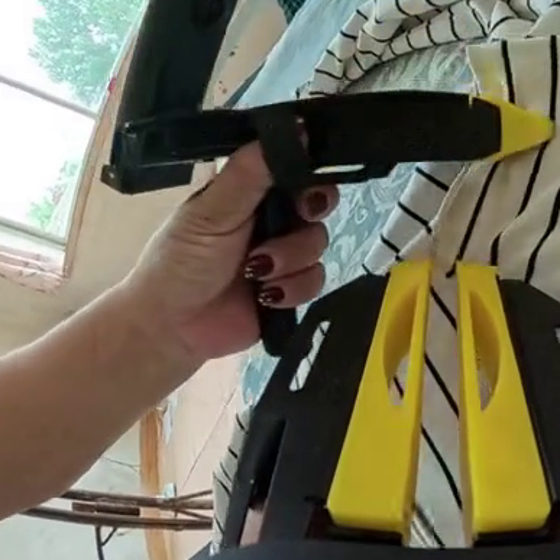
camera-to-point (88, 198) distance - 154.3 in.
distance from camera to point (426, 23) - 11.5 in.
depth order point (183, 411) vs point (361, 222) - farther - Point (183, 411).
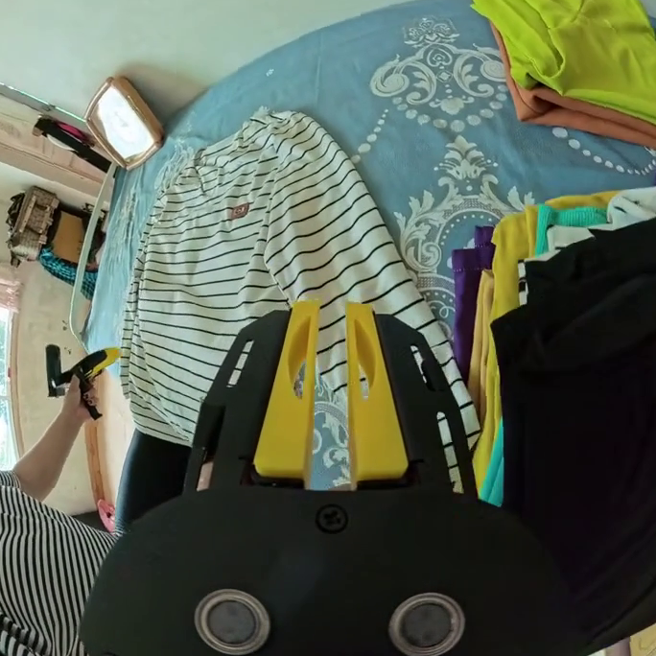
camera-to-point (105, 411) distance - 106.4 in.
distance from camera to point (258, 81) - 23.3 in.
depth order point (136, 378) vs point (403, 188) - farther - Point (136, 378).
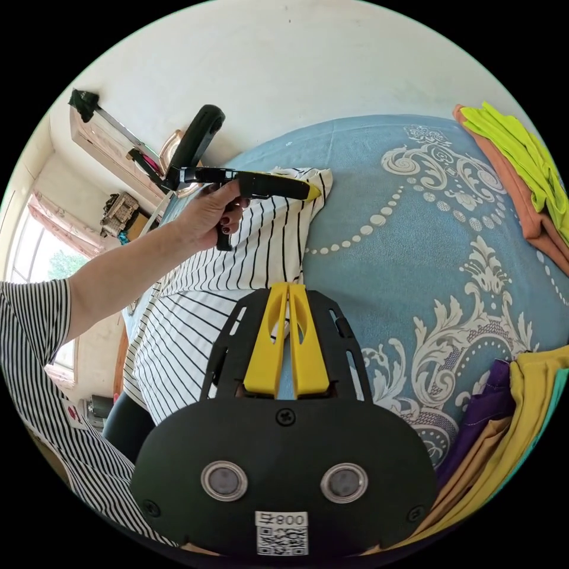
camera-to-point (153, 291) distance - 21.7 in.
distance from camera to point (176, 370) - 12.1 in.
depth order point (141, 343) vs point (384, 179) - farther - Point (141, 343).
